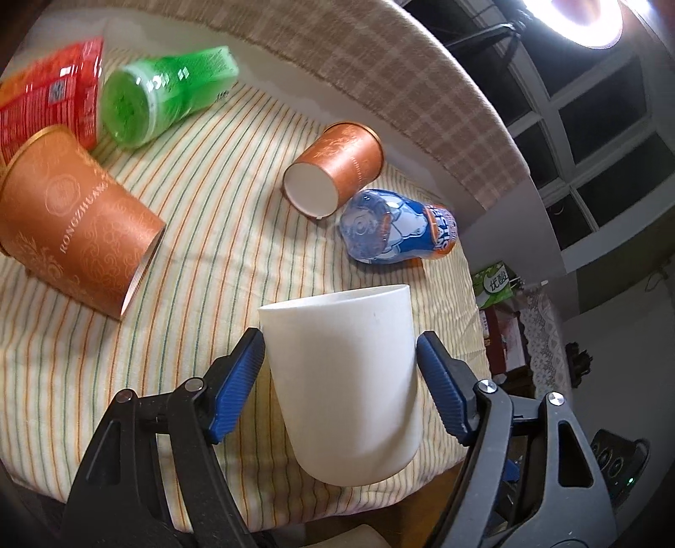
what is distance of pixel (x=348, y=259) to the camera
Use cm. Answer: The camera is 23.4 cm from pixel (x=348, y=259).
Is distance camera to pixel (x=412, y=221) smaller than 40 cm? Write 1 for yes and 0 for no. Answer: 1
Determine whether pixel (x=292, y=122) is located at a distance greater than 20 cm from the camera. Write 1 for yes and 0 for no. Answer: 1
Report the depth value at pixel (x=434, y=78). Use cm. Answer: Maybe 24.6 cm.
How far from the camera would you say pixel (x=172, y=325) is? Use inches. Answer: Roughly 4.7 in from the viewpoint.
